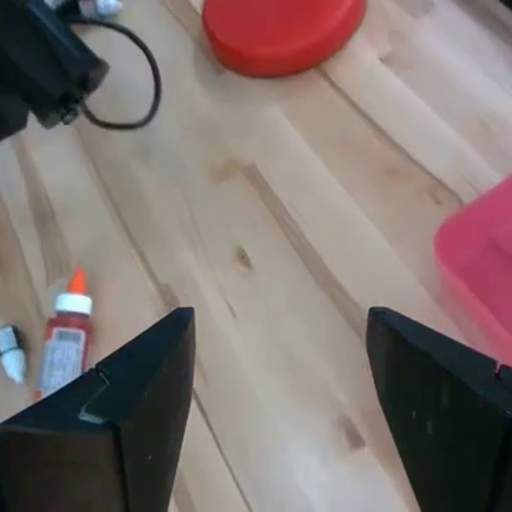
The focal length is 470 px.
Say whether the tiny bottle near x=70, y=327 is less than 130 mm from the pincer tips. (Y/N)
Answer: N
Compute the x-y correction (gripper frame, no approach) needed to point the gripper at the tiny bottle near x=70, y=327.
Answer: left 144 mm and down 119 mm
